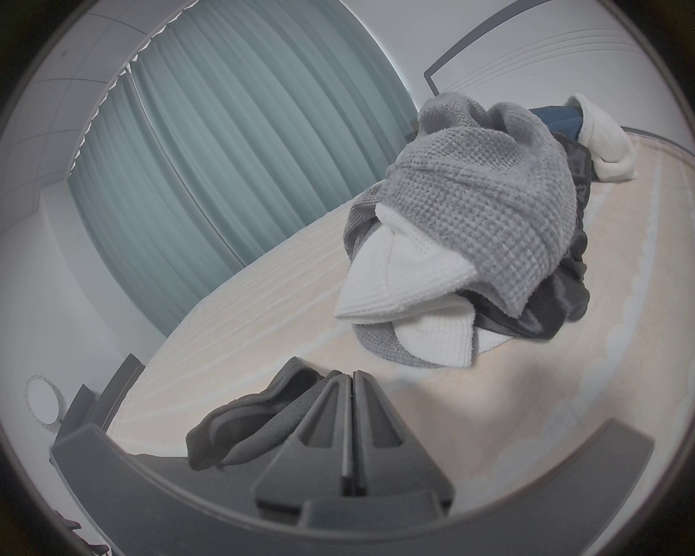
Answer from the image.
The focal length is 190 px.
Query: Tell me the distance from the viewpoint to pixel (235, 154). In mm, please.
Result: 1017
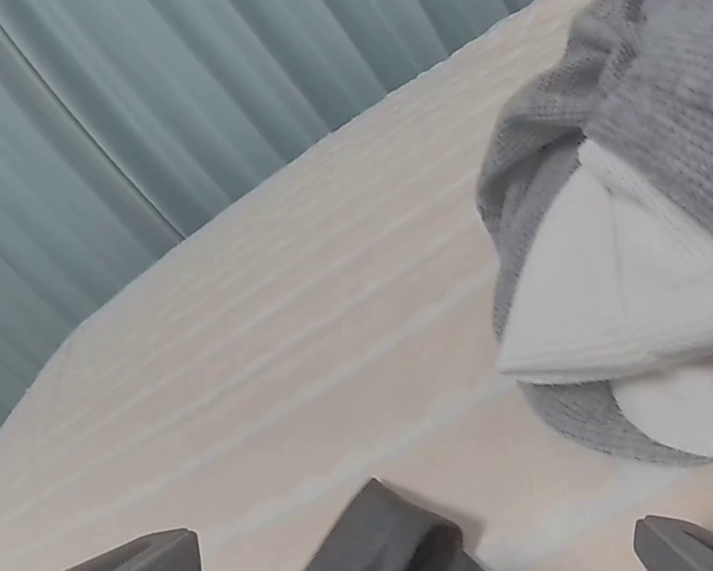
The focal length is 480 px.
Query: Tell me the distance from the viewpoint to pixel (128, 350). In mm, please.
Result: 699
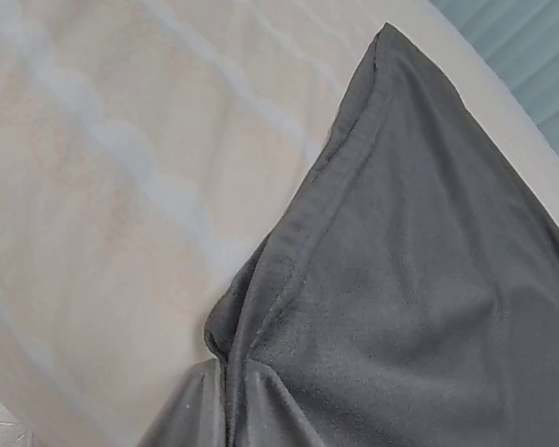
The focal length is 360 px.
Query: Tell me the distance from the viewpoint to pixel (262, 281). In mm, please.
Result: 121
